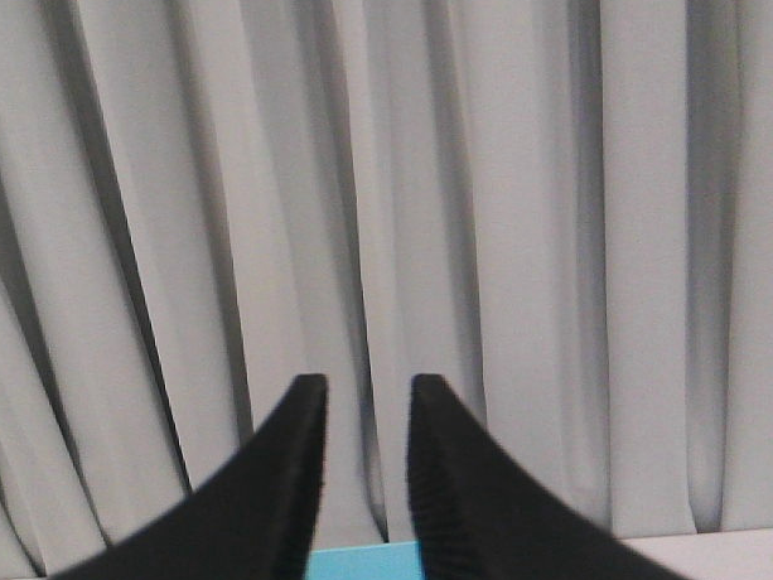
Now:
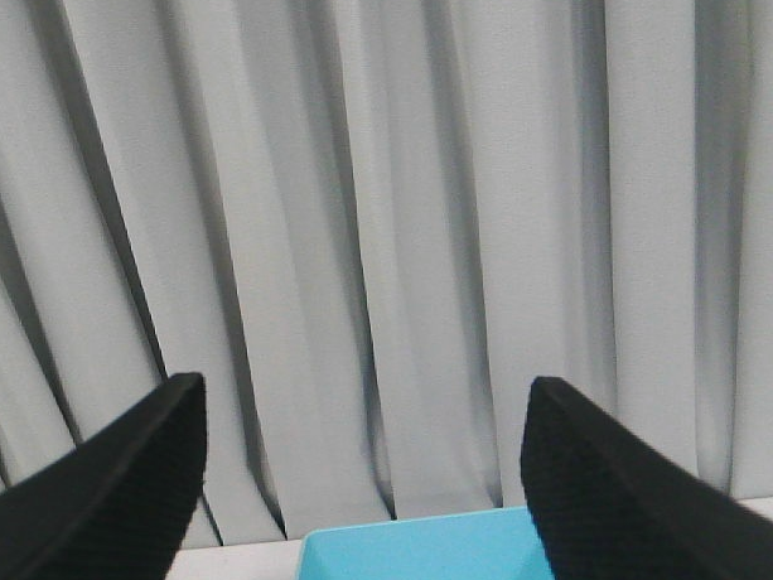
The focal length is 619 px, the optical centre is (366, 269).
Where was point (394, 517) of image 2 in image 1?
[387, 541]
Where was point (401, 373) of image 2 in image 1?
[397, 397]
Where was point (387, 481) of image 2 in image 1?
[381, 504]
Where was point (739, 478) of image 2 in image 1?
[729, 510]
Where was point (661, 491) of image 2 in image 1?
on the gripper
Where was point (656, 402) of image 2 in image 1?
[647, 432]
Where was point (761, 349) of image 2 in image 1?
[749, 382]
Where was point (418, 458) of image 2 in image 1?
hidden
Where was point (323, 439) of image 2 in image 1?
hidden
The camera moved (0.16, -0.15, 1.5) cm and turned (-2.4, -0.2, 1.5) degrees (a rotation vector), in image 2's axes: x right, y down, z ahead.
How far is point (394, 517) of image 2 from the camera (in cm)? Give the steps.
Match in image 1: (387, 541)
Lens distortion: small
With the camera's turn undone = (387, 541) rotated by (2.4, 0.2, -1.5) degrees = (395, 510)
Shift in y = 510 - 517 = -7 px, too small to triangulate
Estimated depth ≈ 69.7 cm
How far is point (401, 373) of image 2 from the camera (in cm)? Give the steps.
Match in image 1: (397, 397)
Lens distortion: small
With the camera's turn undone = (397, 397) rotated by (2.4, 0.2, -1.5) degrees = (402, 369)
Shift in y = 369 - 373 = -4 px, too small to triangulate
Estimated depth ≈ 60.9 cm
